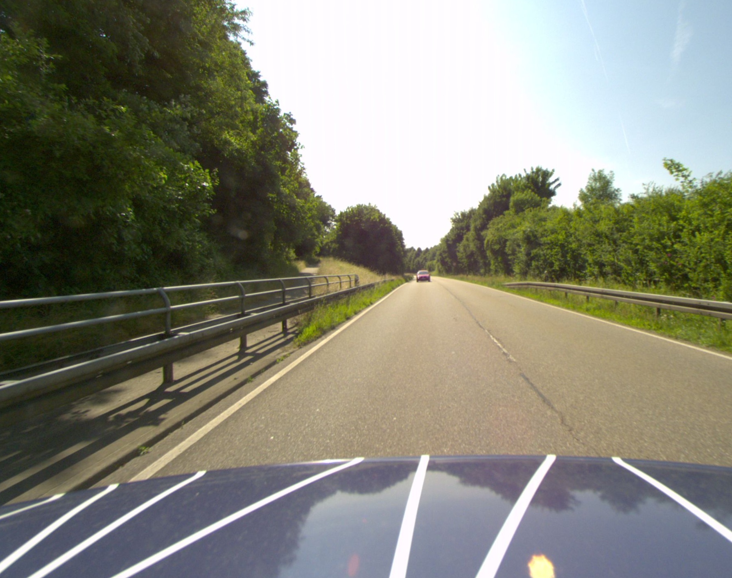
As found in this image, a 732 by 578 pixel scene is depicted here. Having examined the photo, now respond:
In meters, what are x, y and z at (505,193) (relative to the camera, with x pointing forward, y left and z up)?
(41.05, -16.55, 11.20)

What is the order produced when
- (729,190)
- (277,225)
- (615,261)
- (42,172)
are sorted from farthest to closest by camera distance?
(277,225)
(615,261)
(729,190)
(42,172)

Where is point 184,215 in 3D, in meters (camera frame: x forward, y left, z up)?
(11.20, 4.86, 2.05)

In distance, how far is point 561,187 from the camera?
3880 cm

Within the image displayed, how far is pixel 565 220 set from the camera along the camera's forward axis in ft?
65.7

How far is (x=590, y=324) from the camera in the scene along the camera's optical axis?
30.7 feet

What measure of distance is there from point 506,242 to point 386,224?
2883cm

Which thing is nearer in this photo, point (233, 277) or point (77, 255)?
point (77, 255)

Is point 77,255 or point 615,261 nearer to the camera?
point 77,255

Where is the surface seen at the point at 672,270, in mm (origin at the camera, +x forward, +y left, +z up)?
(10705, -10072, 567)

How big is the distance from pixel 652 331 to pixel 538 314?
414 centimetres

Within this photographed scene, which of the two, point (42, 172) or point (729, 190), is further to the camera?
point (729, 190)

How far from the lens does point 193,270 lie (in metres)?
13.2

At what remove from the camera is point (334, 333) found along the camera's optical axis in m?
9.87

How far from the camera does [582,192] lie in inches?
945

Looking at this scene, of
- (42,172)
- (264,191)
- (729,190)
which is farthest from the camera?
(264,191)

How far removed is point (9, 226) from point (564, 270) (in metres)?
20.7

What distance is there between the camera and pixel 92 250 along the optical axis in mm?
9319

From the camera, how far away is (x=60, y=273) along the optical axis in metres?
8.73

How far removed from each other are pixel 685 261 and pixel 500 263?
24.5 meters

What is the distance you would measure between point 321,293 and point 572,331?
7.72 m

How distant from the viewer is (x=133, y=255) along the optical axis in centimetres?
921

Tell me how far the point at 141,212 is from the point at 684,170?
1567 centimetres
